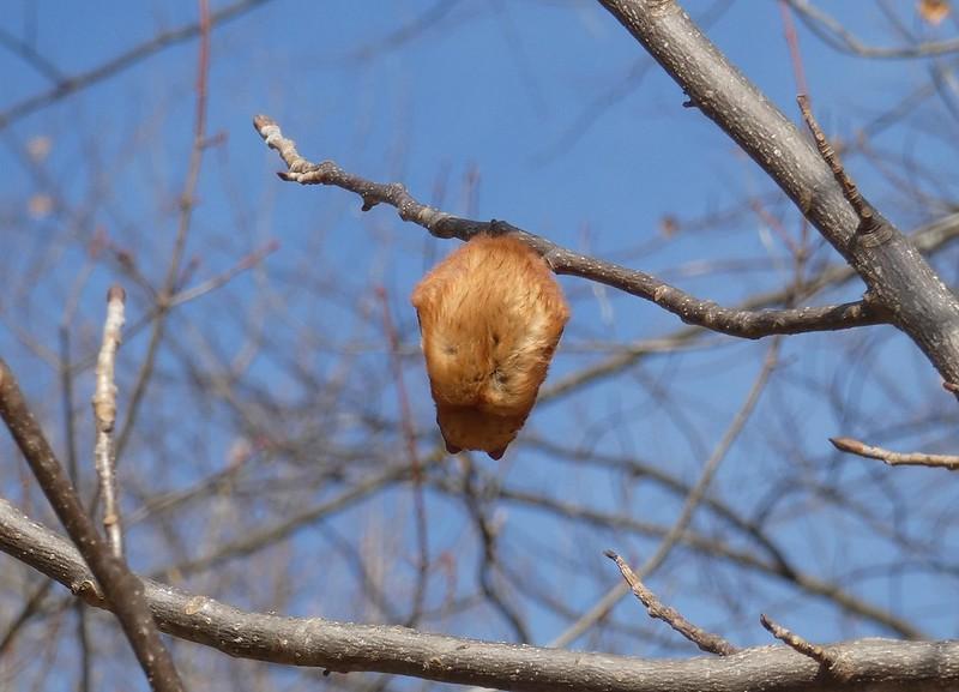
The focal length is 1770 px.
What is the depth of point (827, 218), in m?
0.60
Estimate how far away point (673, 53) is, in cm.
61.2
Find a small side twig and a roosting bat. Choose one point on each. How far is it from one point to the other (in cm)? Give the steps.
Small side twig: pixel (109, 417), depth ~ 50.1 cm
Roosting bat: pixel (487, 338), depth ~ 55.4 cm
Offset across the image ~ 10.9 cm
Depth offset = 55.4 - 50.1 = 5.3 cm
Straight-line distance = sqrt(offset across the image**2 + depth offset**2) = sqrt(10.9**2 + 5.3**2) = 12.1 cm
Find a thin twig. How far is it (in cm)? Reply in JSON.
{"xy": [570, 259], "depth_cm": 61.6}
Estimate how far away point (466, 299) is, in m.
0.56
